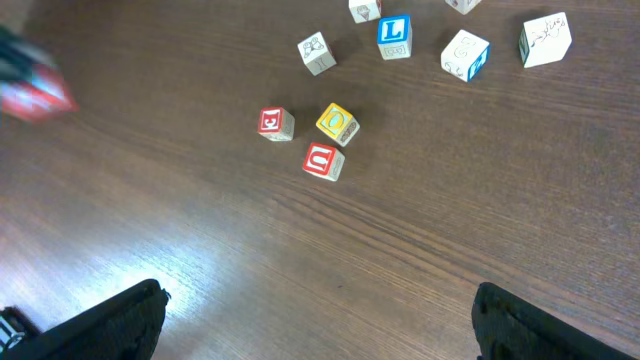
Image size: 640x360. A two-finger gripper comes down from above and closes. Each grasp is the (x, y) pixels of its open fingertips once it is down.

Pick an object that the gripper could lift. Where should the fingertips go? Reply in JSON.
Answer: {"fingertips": [[300, 177], [358, 157]]}

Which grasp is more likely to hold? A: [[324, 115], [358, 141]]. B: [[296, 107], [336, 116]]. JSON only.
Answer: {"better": "A", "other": "finger_hits_object"}

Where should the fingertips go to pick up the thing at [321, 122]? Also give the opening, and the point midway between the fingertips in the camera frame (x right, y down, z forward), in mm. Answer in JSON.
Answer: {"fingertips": [[309, 125], [372, 141]], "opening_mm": 79, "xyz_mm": [24, -51, 359]}

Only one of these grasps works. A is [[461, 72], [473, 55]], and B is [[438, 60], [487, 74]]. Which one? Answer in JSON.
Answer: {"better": "B", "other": "too_narrow"}

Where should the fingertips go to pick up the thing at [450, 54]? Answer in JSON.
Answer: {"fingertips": [[431, 50], [499, 78]]}

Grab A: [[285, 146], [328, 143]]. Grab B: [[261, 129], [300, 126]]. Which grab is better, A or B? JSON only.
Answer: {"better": "B", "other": "finger_hits_object"}

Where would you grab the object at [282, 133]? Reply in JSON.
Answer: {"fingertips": [[280, 98], [282, 156]]}

